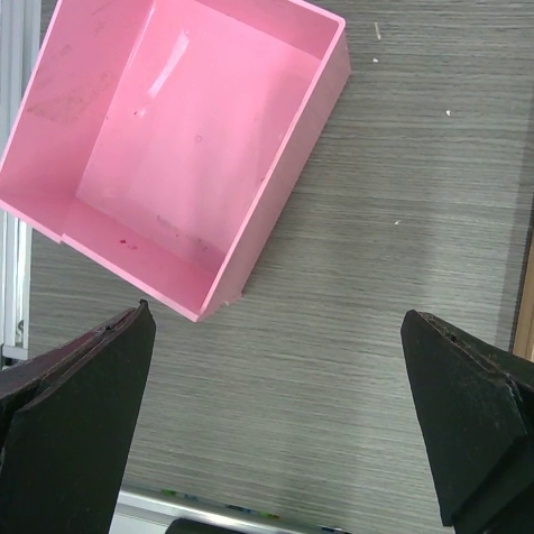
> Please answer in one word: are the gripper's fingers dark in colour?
Yes
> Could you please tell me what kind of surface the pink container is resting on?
The pink container is on a grey surface with a wood-grain look.
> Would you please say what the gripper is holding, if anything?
Nothing; it is empty.
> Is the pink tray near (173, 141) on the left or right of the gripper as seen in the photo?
Left
